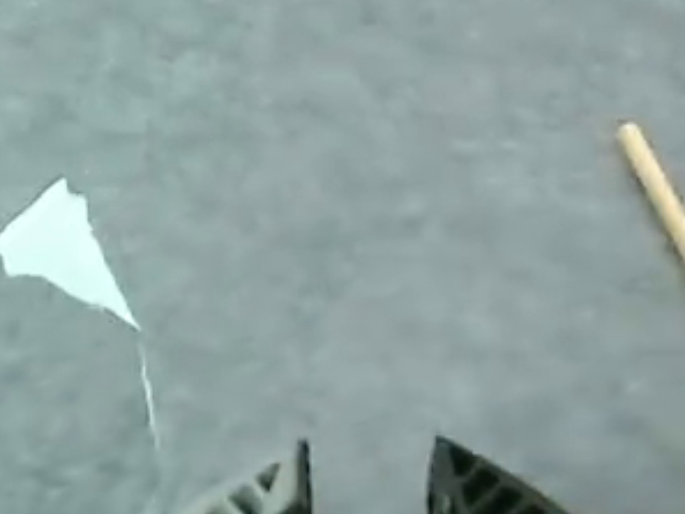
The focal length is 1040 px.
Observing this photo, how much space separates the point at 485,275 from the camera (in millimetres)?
249

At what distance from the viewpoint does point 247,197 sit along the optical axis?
25.2cm

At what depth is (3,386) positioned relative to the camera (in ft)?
0.716

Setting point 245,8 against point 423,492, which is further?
point 245,8

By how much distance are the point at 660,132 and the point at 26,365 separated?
17.4 centimetres

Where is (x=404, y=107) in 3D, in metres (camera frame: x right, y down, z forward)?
(0.016, -0.039, 0.274)

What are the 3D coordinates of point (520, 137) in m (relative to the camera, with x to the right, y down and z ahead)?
(0.047, -0.032, 0.274)

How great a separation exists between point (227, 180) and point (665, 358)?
11.3 centimetres

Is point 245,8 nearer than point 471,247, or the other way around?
point 471,247

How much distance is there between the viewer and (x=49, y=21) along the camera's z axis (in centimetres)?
27.3

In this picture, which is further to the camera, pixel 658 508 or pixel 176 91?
pixel 176 91

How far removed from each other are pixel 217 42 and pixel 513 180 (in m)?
0.085

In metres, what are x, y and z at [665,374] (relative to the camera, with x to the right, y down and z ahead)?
(0.076, 0.028, 0.241)

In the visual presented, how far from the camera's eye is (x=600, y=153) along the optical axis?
27.5cm

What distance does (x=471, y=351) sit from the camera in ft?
0.777

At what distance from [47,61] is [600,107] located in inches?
5.70

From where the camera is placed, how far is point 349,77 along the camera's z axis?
27.7cm

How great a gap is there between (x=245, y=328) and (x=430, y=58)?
98 mm

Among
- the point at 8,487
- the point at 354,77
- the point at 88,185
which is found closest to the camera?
the point at 8,487

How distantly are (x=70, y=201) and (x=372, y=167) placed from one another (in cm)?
7.3

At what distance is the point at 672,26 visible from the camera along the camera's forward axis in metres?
0.305

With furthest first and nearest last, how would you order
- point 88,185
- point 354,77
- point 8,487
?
point 354,77
point 88,185
point 8,487

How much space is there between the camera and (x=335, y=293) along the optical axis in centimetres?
24.0
